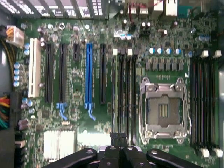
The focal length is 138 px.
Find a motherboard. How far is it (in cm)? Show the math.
Position in the image: (105, 87)
Endpoints: (15, 87), (217, 86)
Apparent span = √((217 - 15)² + (87 - 86)²) = 202 px
Physical span ≈ 32.5 cm
Distance from the camera = focal length · physical span / apparent span = 138 · 32.5 / 202 = 22.2 cm
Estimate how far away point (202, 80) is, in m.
0.22
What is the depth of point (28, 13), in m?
0.21
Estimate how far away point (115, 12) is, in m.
0.22
